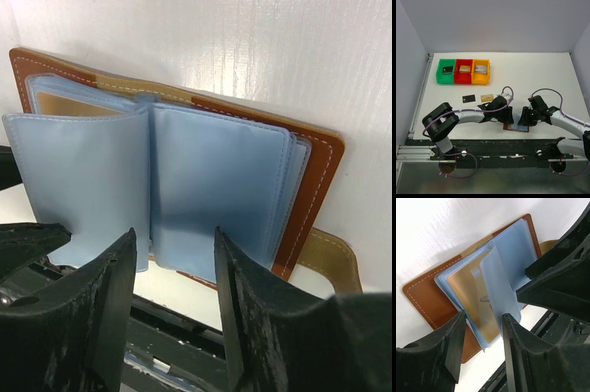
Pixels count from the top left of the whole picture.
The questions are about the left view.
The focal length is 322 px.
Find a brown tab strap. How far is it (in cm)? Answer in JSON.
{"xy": [333, 257], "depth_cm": 13.3}
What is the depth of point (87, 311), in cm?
7.9
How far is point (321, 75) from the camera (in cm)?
10.1
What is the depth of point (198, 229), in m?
0.15
